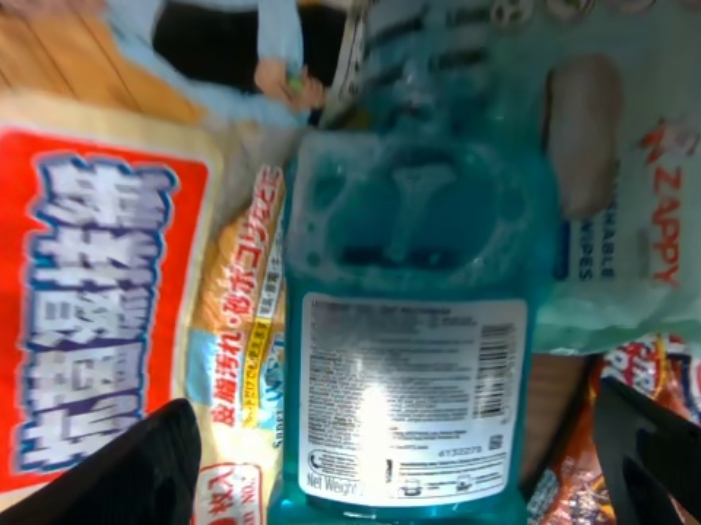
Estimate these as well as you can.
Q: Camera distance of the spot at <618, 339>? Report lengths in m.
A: Depth: 0.128m.
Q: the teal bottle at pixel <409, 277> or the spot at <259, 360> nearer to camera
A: It looks like the teal bottle at pixel <409, 277> is nearer.
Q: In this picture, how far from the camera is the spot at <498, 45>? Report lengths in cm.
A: The spot at <498, 45> sits about 11.3cm away.
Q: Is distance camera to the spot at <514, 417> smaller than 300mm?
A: Yes
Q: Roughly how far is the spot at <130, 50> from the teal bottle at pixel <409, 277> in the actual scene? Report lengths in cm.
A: roughly 7.7cm
